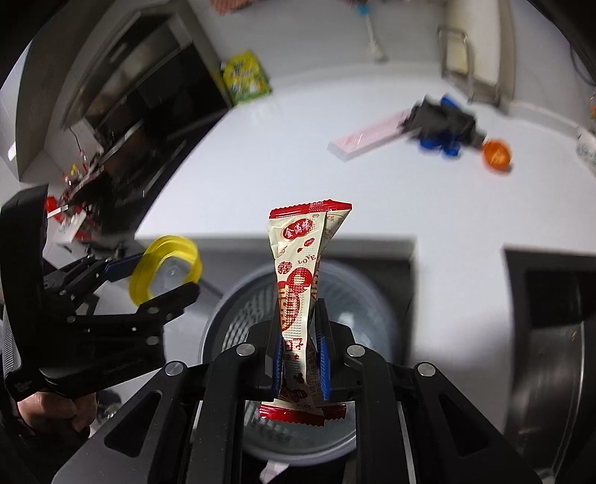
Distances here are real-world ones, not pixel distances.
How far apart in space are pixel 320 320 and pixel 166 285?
6.04 inches

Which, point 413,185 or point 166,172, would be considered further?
point 166,172

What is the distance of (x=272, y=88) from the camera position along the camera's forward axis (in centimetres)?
59.8

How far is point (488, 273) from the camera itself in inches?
6.02

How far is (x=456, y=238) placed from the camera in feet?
0.596

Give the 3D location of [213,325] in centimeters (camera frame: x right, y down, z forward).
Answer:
(-12.3, 10.3, 30.3)

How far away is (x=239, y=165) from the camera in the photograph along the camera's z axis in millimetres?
371

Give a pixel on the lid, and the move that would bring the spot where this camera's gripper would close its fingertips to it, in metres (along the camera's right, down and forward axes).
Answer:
(164, 274), offset (-0.124, -0.018, 0.054)

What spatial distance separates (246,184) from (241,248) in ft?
0.327

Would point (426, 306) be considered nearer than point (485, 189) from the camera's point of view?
Yes

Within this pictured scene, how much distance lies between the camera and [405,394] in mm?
63

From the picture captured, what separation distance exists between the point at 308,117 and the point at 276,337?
1.436ft

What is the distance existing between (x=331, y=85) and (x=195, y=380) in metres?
0.678

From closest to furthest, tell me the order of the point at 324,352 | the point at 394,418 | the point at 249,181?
the point at 394,418 → the point at 324,352 → the point at 249,181

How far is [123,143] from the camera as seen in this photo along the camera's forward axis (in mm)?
441

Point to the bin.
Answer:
[350,302]

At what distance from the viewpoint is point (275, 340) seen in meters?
0.085

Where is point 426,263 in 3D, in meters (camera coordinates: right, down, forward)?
(0.112, 0.009, 0.181)

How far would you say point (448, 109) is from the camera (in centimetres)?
21.1
